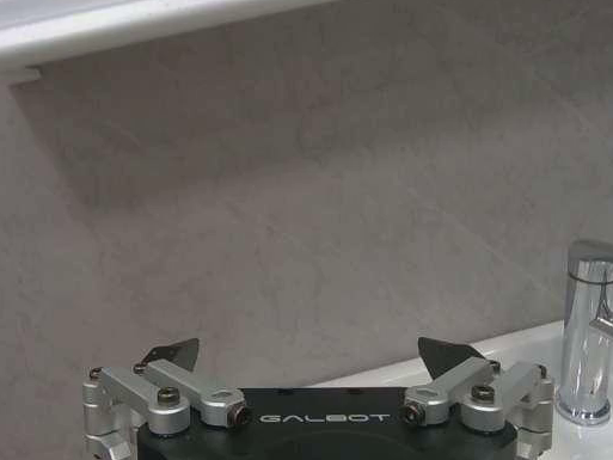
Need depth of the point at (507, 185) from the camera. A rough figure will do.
0.42 m.
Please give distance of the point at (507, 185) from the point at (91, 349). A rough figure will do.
0.39 m.
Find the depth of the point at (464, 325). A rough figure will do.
0.45 m.
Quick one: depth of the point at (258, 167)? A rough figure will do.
0.38 m.
